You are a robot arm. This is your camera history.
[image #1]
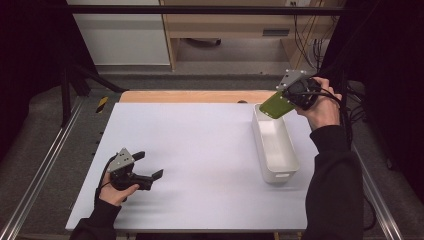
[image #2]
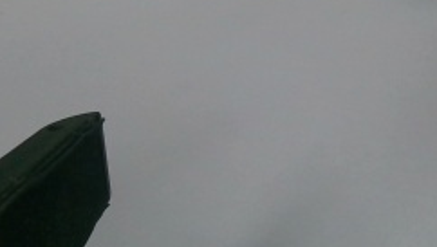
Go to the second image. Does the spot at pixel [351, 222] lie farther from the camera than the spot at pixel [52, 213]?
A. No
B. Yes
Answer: B
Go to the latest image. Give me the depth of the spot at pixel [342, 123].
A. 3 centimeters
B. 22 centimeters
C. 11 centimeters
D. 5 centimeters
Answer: B
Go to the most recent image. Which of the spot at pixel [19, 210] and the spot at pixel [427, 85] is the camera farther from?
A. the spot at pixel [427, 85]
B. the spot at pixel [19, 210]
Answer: A
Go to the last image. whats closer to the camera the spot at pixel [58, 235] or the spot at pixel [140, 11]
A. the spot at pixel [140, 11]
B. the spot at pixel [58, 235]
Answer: B
